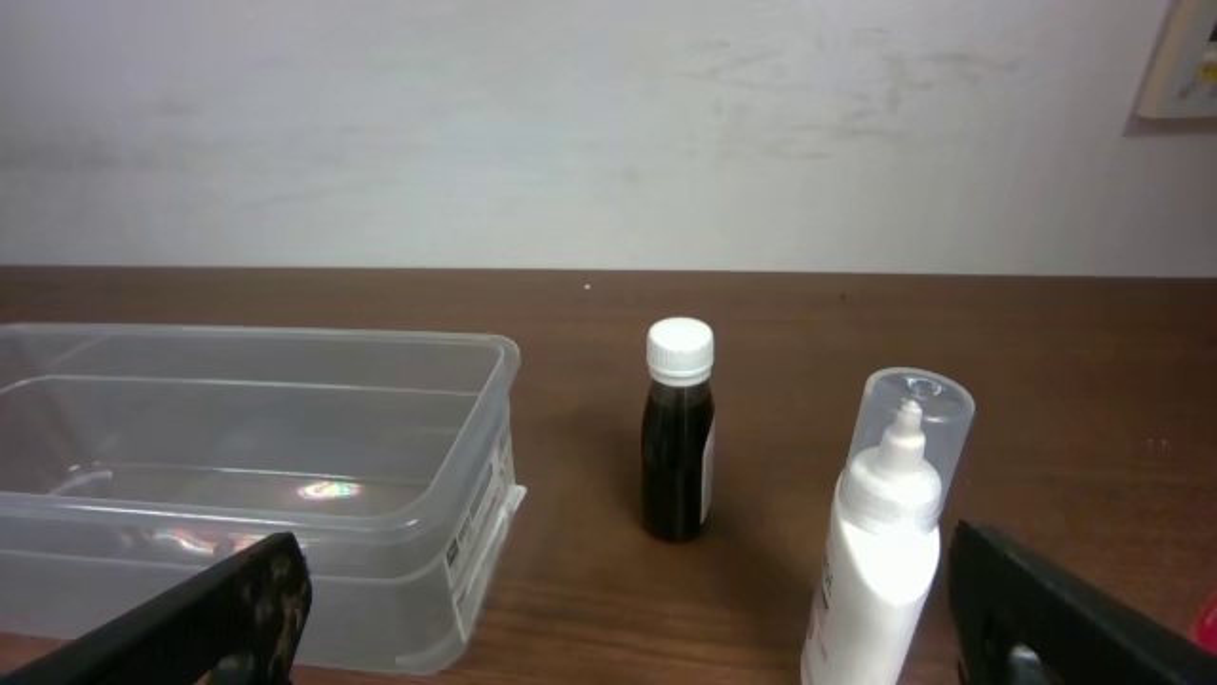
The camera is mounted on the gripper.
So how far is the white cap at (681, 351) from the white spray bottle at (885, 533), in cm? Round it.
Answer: 11
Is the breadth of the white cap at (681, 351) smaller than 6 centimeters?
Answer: Yes
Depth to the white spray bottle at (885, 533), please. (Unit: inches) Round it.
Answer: 7
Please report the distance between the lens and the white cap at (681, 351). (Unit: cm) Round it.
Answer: 27
